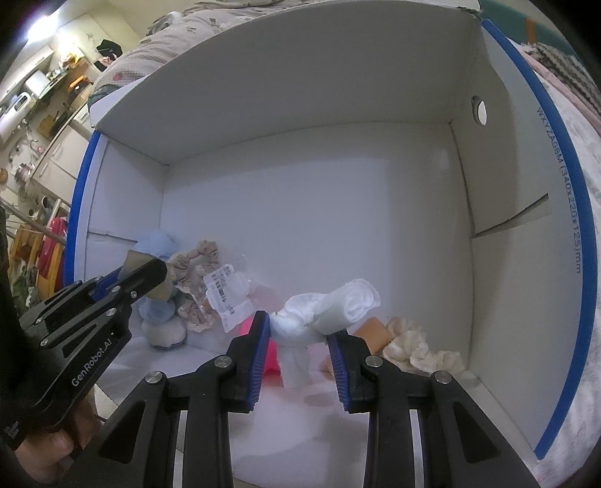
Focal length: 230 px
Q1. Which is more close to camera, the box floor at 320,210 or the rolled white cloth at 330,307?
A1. That's the rolled white cloth.

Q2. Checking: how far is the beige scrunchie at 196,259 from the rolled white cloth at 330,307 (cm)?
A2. Somewhere around 14.4 centimetres.

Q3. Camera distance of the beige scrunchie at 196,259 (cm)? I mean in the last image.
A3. The beige scrunchie at 196,259 sits about 19.3 centimetres away.

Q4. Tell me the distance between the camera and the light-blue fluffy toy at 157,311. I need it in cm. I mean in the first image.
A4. About 18.1 centimetres.

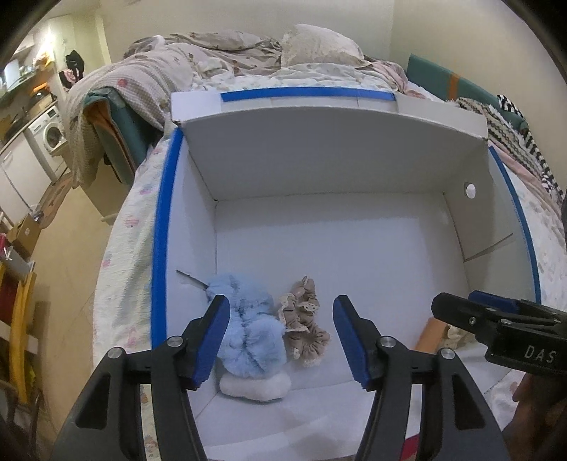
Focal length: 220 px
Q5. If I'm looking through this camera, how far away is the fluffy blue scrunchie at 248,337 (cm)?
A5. Roughly 16.6 centimetres from the viewpoint.

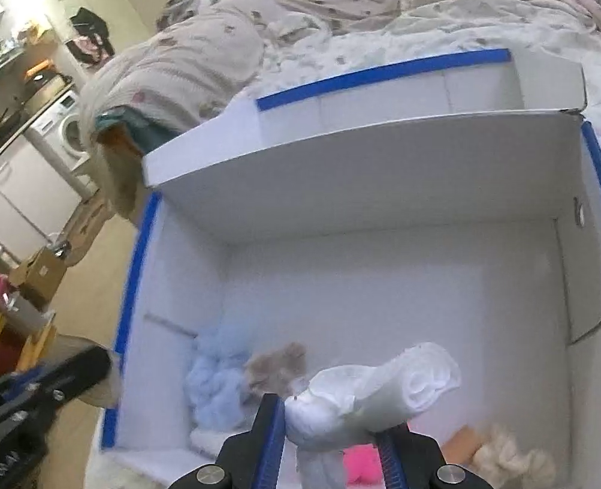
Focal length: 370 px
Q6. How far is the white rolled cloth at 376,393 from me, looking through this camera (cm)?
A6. Approximately 9.5 centimetres.

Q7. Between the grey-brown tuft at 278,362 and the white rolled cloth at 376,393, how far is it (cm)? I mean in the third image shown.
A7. About 21.0 centimetres, straight-line.

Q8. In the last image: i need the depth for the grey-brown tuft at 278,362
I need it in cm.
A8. I'd say 29.3 centimetres.

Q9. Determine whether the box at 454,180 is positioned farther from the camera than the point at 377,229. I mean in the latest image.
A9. No

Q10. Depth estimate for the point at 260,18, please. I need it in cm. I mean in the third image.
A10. I'd say 100.0 centimetres.

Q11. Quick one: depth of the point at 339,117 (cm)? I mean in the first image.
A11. The point at 339,117 sits about 17.3 centimetres away.

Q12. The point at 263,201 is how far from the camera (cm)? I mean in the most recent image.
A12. The camera is 31.7 centimetres from the point at 263,201.

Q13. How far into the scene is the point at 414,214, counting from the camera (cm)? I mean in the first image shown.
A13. The depth is 15.8 centimetres.

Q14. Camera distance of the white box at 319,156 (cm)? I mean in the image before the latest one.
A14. Roughly 19.5 centimetres from the viewpoint.

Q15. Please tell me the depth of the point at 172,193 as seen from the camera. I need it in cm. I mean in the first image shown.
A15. Looks like 24.0 centimetres.

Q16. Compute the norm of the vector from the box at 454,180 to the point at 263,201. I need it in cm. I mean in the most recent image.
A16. Roughly 15.7 centimetres.

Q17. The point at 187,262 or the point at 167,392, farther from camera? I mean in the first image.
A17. The point at 187,262 is deeper.

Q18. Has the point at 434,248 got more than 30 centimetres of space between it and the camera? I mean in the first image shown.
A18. No

